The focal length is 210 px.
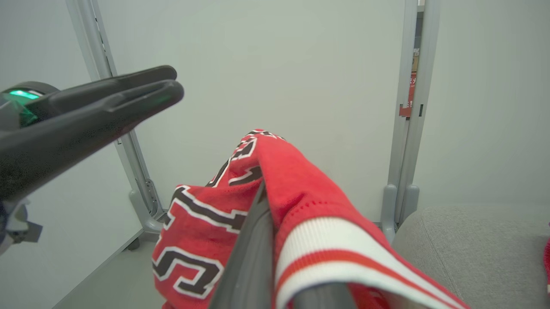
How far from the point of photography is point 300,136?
0.708 meters

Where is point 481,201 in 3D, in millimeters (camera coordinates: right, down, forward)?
(660, 151, 652)

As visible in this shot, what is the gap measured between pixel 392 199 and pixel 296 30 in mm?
617

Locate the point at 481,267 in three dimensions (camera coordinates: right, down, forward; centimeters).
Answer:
(28.3, 15.6, 27.5)

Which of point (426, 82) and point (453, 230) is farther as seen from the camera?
point (426, 82)

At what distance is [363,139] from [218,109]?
0.497 m

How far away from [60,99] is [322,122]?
2.066ft

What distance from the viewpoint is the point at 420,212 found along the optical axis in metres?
0.433

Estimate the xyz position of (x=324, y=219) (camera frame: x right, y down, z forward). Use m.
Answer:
(0.016, 0.022, 0.071)

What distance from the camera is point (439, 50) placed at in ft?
1.777

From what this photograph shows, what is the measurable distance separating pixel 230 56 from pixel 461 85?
671mm

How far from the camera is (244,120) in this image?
0.727m

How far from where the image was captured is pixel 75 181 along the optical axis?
601 mm

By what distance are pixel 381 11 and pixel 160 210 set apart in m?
1.110

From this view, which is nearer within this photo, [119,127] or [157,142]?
[119,127]

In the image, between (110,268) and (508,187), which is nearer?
(508,187)

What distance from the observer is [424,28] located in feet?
1.747

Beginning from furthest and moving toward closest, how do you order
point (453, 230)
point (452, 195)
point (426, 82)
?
point (452, 195), point (426, 82), point (453, 230)

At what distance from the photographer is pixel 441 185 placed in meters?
0.664

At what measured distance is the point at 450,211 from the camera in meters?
0.395

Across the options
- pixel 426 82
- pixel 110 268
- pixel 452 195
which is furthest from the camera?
pixel 110 268

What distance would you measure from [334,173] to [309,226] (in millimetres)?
686

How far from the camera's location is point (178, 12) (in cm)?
63.7
